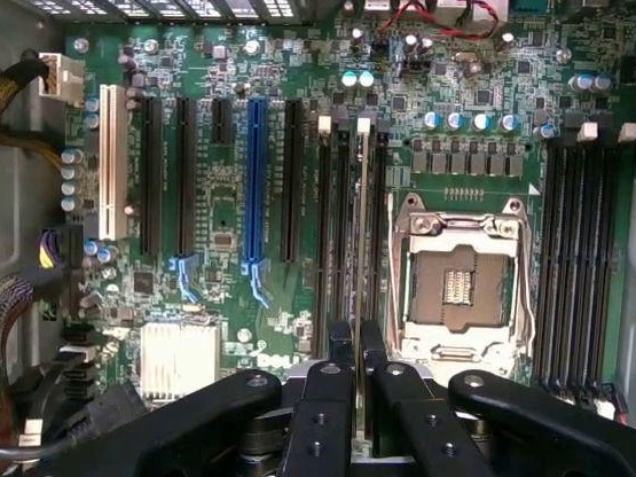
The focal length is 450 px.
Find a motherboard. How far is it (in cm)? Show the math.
Pixel: (274, 184)
Endpoints: (62, 200), (631, 187)
Apparent span = sqrt((631 - 62)**2 + (200 - 187)**2) = 569 px
Physical span ~ 31.8 cm
Distance = focal length * physical span / apparent span = 450 * 31.8 / 569 = 25.1 cm
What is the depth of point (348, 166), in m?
0.251
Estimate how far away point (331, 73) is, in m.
0.252
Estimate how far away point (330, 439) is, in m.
0.079
